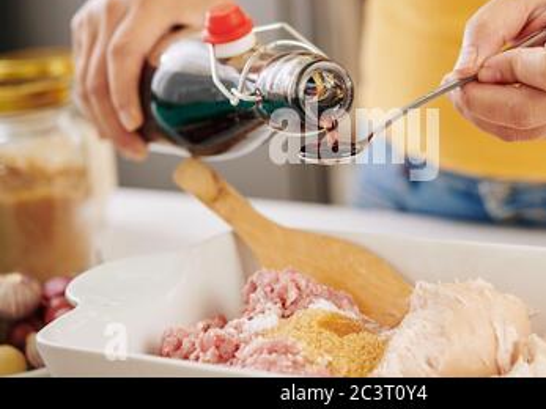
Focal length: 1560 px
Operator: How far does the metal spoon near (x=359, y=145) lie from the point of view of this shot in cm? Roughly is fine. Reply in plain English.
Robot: In this image, the depth of the metal spoon near (x=359, y=145) is roughly 89 centimetres.
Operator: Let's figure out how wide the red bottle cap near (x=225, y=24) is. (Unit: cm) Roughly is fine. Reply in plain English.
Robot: The span of the red bottle cap near (x=225, y=24) from edge to edge is 3 centimetres.
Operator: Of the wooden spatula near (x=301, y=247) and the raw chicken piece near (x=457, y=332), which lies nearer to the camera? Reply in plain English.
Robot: Depth-wise, of the wooden spatula near (x=301, y=247) and the raw chicken piece near (x=457, y=332), the nearer is the raw chicken piece.
